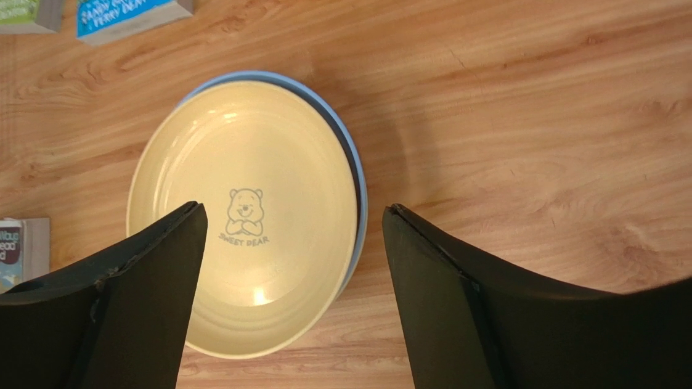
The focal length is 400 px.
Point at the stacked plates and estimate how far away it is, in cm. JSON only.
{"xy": [246, 149], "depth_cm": 32.4}
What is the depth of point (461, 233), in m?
0.28
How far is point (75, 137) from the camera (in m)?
0.43
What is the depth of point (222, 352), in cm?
28.7
